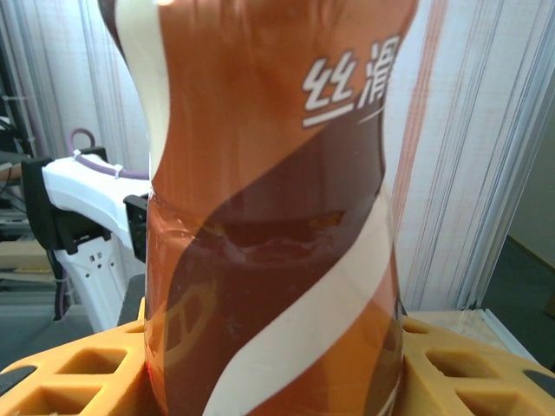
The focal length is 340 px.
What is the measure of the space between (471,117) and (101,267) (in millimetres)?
744

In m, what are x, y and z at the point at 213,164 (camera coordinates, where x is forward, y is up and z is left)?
(0.047, 0.006, 0.008)

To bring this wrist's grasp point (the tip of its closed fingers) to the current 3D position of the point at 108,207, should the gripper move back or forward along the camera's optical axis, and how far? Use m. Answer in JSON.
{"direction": "forward", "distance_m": 0.233}

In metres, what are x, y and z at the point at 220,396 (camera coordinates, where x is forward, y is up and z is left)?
(0.054, -0.030, 0.009)

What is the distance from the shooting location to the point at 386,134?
2.361 feet

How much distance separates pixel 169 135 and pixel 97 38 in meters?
0.71

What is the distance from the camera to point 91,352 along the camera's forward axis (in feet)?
0.23

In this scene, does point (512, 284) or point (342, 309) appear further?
point (512, 284)

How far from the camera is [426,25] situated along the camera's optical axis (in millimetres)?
640

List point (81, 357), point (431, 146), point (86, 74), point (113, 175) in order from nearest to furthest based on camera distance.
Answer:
point (81, 357), point (113, 175), point (86, 74), point (431, 146)

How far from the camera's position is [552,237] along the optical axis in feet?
7.59

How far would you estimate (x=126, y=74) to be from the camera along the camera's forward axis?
0.64 metres

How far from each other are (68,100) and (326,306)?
2.489 ft

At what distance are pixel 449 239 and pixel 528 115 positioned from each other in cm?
31.8

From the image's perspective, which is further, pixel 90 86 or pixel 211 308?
pixel 90 86

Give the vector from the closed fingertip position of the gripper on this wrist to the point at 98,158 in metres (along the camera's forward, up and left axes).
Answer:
(0.317, 0.092, 0.215)

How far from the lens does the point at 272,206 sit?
4.8 centimetres

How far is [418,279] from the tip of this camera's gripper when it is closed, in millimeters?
889

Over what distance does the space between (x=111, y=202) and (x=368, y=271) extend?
314mm

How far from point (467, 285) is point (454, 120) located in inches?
17.46

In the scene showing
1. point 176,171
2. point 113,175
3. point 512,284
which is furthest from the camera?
point 512,284

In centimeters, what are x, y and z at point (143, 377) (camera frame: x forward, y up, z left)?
(6.7, -3.4, 2.6)

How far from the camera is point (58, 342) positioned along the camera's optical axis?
0.72 meters

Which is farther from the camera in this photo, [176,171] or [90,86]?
[90,86]

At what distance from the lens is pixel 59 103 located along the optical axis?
0.66 m

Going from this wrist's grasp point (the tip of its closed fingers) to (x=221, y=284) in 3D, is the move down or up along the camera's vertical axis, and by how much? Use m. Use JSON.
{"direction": "up", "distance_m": 0.022}

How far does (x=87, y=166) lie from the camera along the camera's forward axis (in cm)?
37.7
